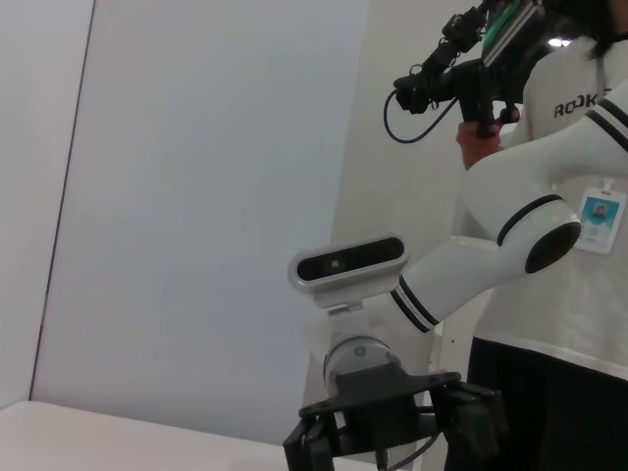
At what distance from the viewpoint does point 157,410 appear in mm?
844

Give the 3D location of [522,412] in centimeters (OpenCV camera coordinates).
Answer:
(36.4, 29.6, 102.1)

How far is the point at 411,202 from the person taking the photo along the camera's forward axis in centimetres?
180.6

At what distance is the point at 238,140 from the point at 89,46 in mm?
243

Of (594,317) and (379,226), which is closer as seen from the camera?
(594,317)

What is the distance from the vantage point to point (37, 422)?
0.755 meters

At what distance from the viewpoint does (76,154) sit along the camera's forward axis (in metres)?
0.838

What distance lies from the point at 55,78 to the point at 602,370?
34.04 inches

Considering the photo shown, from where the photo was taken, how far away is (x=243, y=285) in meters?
0.851

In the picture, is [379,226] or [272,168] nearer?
[272,168]

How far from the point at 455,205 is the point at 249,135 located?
1.104 metres

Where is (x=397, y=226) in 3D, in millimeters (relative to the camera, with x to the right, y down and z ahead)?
(273, -36, 1795)

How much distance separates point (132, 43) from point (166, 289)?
1.148ft

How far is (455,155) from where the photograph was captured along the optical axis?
1812 millimetres

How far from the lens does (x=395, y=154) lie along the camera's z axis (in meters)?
1.813

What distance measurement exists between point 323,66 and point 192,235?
0.306 metres

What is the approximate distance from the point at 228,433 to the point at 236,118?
44.7 cm

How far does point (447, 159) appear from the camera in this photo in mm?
1819

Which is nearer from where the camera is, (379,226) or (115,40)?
(115,40)

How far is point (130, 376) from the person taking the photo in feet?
2.761

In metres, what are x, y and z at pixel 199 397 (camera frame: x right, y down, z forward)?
(-0.152, 0.226, 0.847)
